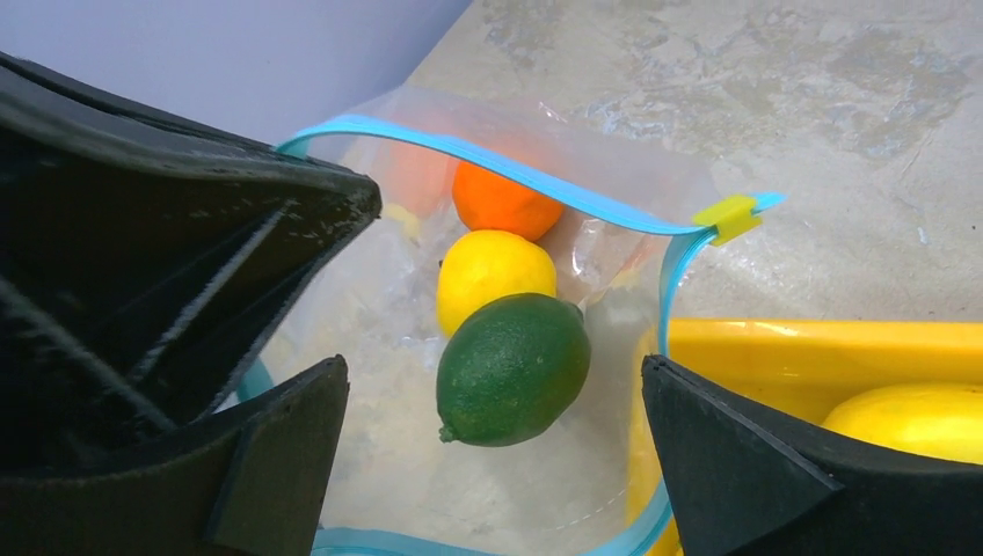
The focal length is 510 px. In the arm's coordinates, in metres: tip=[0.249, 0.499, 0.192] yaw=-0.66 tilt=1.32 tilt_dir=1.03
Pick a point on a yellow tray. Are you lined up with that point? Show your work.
Yellow tray: pixel (796, 364)
Where the gripper would land if it went straight down: (625, 454)
Gap right in the image ≈ 0.092 m
Gap up in the image ≈ 0.027 m
Image right, in the arm's axes = (cos(yaw), sin(yaw)) = (cos(-0.66), sin(-0.66)) = (0.790, -0.613)
Image up, in the arm's axes = (-sin(yaw), cos(yaw)) = (0.613, 0.790)
Move = gap right · image right + gap up · image up = 0.092 · (0.790, -0.613) + 0.027 · (0.613, 0.790) = (0.089, -0.035) m
Target = tip + move = (0.249, 0.499) + (0.089, -0.035) = (0.338, 0.464) m
Distance to move = √(0.089² + (-0.035)²) = 0.096 m
Lined up (within 0.02 m)? 0.096 ≥ 0.02, so no
